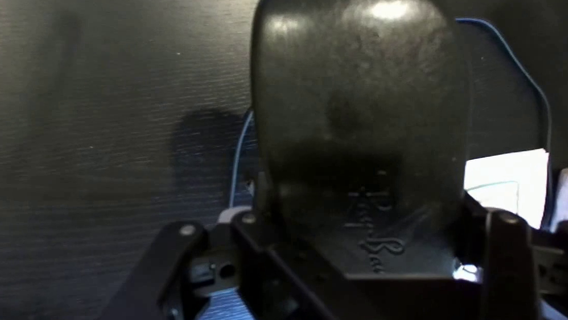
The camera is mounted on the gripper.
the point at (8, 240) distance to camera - 0.32 meters
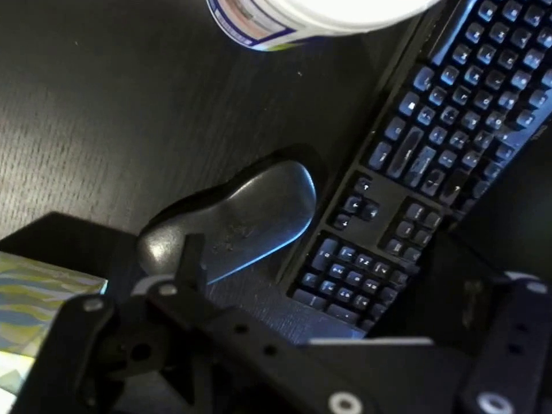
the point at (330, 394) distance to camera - 0.07 meters
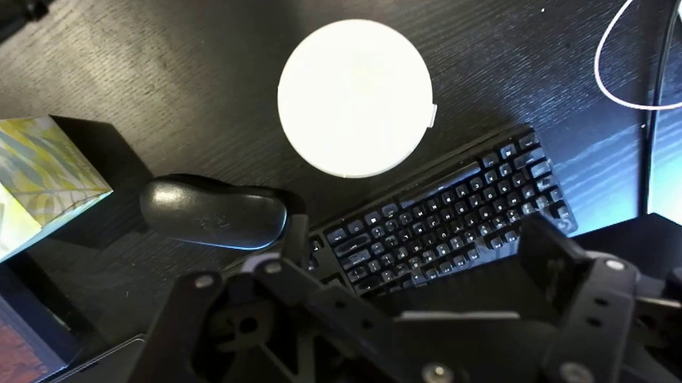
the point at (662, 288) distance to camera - 0.11 meters
